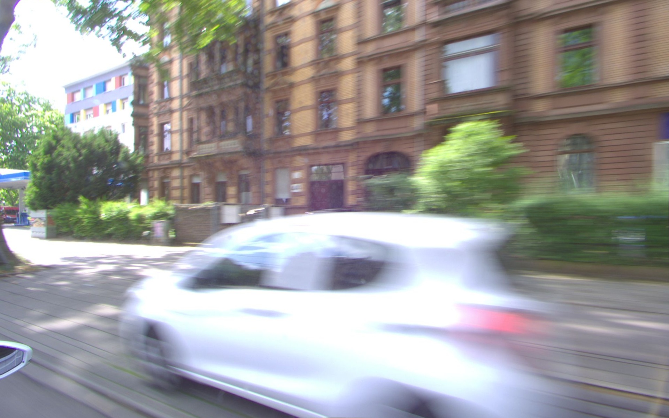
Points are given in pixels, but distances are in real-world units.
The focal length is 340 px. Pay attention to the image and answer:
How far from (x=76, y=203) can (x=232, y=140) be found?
9178mm

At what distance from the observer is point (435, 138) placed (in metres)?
13.6

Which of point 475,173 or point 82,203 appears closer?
point 475,173

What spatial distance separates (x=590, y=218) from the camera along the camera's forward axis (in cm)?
740

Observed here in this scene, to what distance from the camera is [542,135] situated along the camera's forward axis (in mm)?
12934

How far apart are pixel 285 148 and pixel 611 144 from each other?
14228mm

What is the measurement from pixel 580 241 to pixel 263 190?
50.4 feet

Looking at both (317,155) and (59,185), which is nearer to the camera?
(317,155)

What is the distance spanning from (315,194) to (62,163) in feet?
46.3

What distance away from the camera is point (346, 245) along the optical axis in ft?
7.56

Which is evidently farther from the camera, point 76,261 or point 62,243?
point 62,243

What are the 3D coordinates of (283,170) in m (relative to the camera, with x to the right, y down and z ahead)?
(-2.89, -2.43, 19.23)

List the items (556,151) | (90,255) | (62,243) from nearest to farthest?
(90,255) → (556,151) → (62,243)

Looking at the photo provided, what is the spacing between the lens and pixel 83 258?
10.2m

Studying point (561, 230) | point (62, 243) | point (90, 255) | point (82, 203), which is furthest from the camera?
point (82, 203)

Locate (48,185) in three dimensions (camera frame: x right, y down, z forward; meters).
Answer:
(-16.03, -1.63, 19.15)

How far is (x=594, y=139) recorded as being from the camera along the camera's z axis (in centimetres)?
1218

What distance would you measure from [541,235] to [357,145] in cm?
1024

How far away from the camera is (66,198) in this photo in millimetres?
19496

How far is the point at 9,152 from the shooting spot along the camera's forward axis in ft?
165

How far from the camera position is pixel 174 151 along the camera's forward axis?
23324 millimetres

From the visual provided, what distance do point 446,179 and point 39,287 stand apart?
32.5 feet

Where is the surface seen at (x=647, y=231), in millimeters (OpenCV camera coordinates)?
(6251, 302, 6846)
